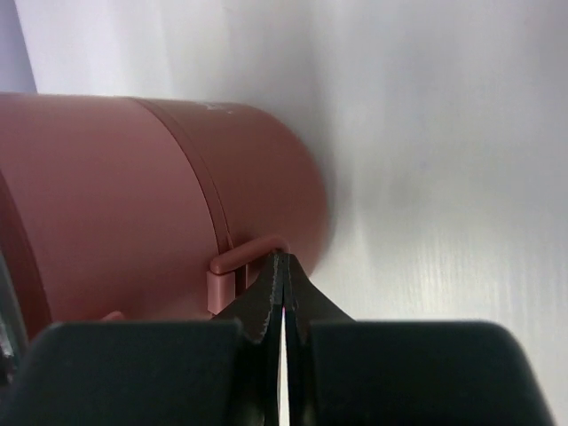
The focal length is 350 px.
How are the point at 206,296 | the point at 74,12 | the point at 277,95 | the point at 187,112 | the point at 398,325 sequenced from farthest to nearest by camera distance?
1. the point at 74,12
2. the point at 277,95
3. the point at 187,112
4. the point at 206,296
5. the point at 398,325

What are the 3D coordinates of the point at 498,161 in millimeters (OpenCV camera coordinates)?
(93, -24, 152)

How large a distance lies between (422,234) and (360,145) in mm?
59

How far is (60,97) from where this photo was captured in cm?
13.6

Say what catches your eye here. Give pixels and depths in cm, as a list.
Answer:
- side clasp (232, 257): 13.3 cm

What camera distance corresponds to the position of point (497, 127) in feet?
0.489

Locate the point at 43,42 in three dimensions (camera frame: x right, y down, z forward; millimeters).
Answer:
(-350, -251, 493)

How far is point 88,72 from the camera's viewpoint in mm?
414

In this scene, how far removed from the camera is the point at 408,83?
17.0 cm

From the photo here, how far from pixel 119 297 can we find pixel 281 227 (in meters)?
0.082

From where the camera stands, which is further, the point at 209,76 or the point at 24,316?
the point at 209,76

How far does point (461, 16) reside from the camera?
0.149 m

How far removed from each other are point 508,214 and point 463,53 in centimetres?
7.4

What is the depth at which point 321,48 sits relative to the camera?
7.77 inches

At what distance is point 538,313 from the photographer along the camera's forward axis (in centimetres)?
15.4

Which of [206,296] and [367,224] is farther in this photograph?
[367,224]

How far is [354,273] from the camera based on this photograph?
8.53 inches

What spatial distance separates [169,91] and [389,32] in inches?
8.20
